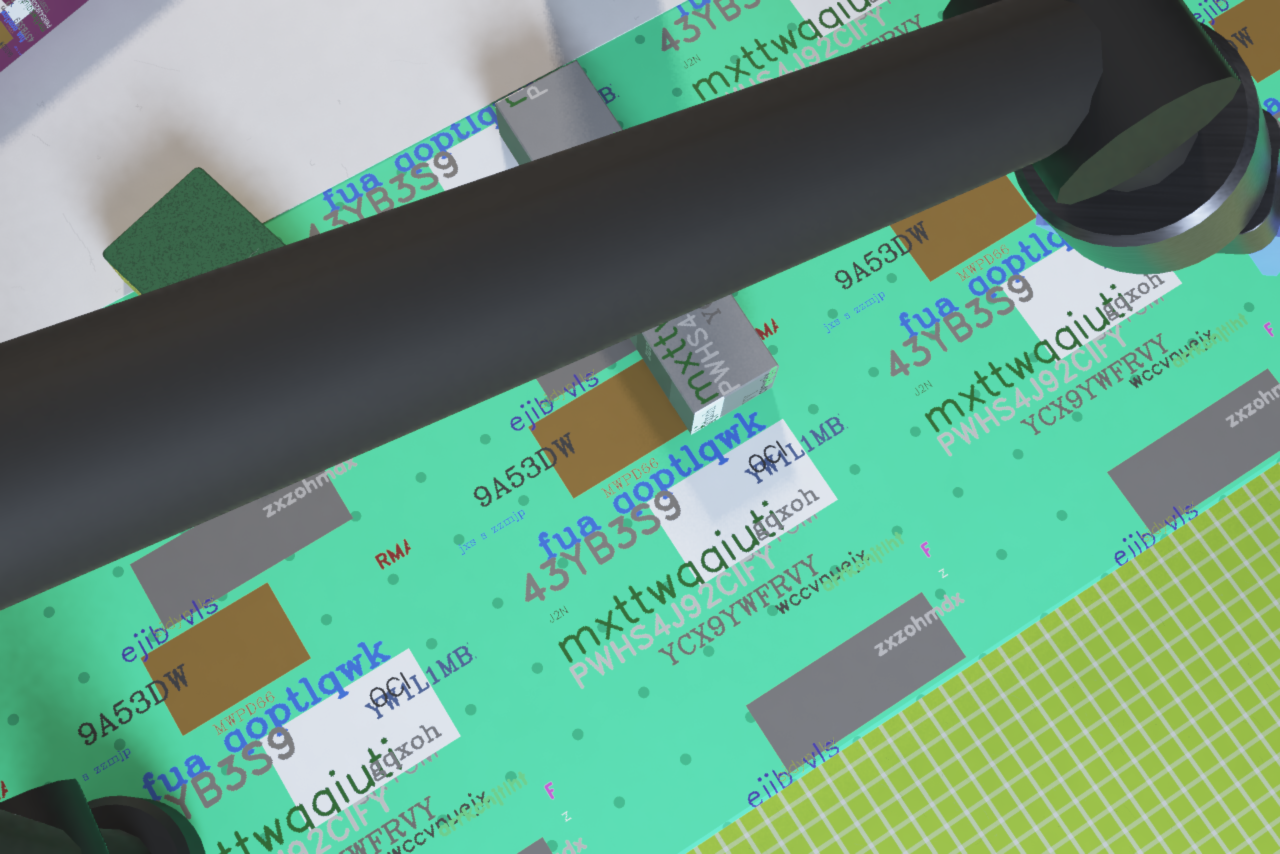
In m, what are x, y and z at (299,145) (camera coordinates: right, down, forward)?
(-0.178, -0.147, 0.801)

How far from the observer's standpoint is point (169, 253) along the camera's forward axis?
29.41 inches

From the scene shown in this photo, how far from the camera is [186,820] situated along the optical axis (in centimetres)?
70.2

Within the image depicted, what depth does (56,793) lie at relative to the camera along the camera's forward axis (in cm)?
58.4

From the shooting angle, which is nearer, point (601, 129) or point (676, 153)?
point (676, 153)

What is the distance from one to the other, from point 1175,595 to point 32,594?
1.389m

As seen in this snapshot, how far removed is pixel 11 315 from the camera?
77.3cm

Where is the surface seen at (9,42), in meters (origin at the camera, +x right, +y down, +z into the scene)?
(-0.328, -0.200, 0.798)

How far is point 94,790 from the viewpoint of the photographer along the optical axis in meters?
0.712

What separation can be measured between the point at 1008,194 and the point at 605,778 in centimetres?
36.4

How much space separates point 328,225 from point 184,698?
24.7 cm

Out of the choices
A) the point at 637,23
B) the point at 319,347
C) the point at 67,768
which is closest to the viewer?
the point at 319,347

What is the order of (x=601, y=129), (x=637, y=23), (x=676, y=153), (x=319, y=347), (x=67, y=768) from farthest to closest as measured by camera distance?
(x=637, y=23), (x=601, y=129), (x=67, y=768), (x=676, y=153), (x=319, y=347)

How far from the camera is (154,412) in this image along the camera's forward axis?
0.251 meters

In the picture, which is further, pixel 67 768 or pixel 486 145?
pixel 486 145

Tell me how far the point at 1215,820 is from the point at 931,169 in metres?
1.255

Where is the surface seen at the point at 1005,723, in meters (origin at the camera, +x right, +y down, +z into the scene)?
(0.346, 0.281, 1.454)

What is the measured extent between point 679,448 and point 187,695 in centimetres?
26.3

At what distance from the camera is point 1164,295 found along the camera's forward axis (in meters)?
0.788

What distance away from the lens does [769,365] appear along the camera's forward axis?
736mm

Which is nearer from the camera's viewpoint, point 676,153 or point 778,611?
point 676,153

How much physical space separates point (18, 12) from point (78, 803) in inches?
16.54

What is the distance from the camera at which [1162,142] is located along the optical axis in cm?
40.8
